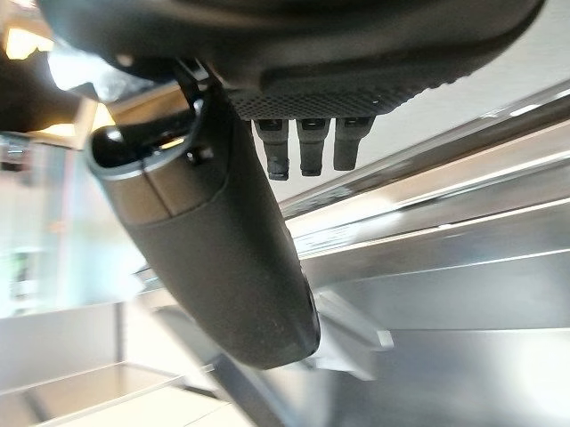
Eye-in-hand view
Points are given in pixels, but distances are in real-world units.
Question: Calculate the distance from the spot at pixel column 250, row 149 to the spot at pixel column 388, row 154. Reply in plain English.
Answer: Just about 16.4cm.

Question: For this image, is the camera closer to the spot at pixel column 266, row 72 or not, when compared with the spot at pixel column 237, row 320? (Y/N)
Answer: Y

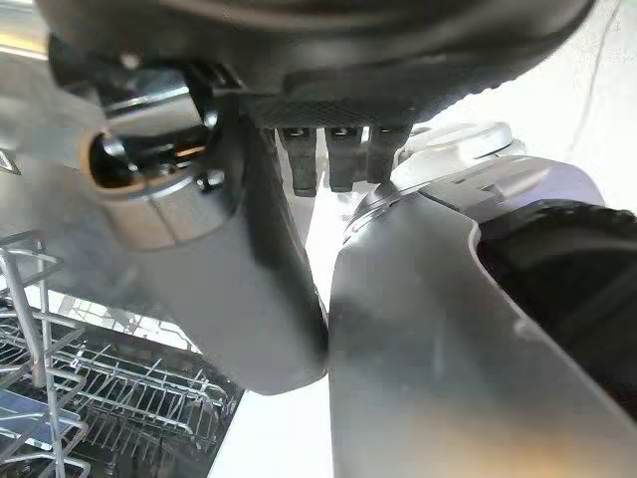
Question: Calculate the distance from the spot at pixel column 231, row 320 to the spot at pixel column 311, row 339. Reply in plain English.
Answer: Just about 2.3cm.

Question: For this image, is the camera closer to the spot at pixel column 393, row 213 or not, when compared with the spot at pixel column 311, row 339? (Y/N)
Answer: N

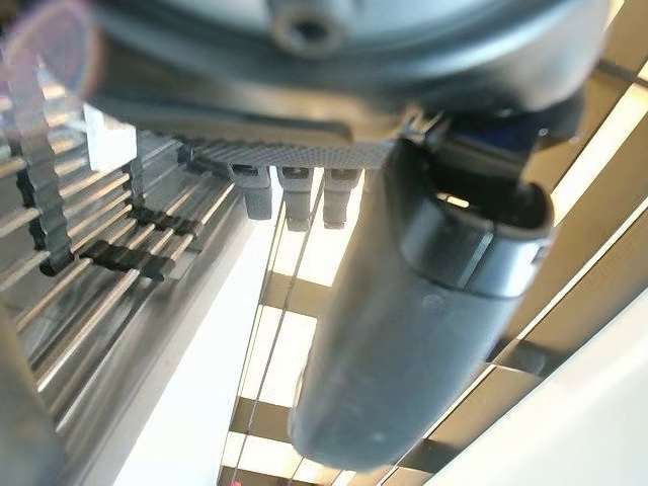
Question: Calculate the distance from the spot at pixel column 310, row 420 to the spot at pixel column 388, row 221. Reply in plain English.
Answer: Just about 4.4cm.

Question: For this image, is the camera closer to the spot at pixel column 388, row 442 or not, when compared with the spot at pixel column 187, row 29? (Y/N)
Answer: N

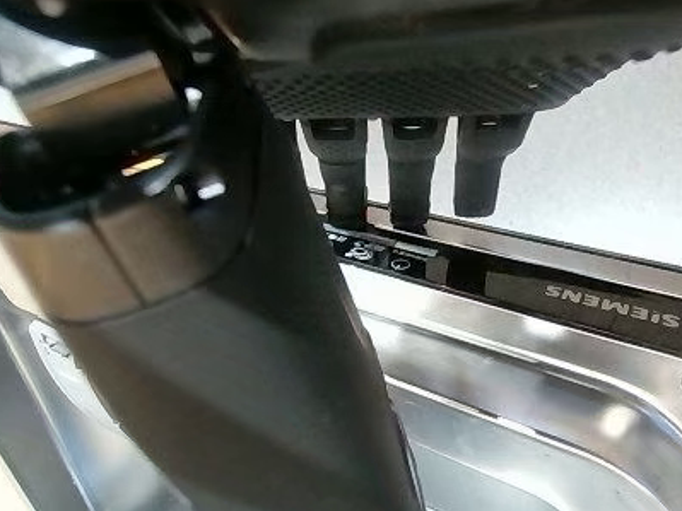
Question: Calculate the distance from the spot at pixel column 130, row 434 to the spot at pixel column 352, row 19. Reply in plain English.
Answer: Just about 5.7cm.

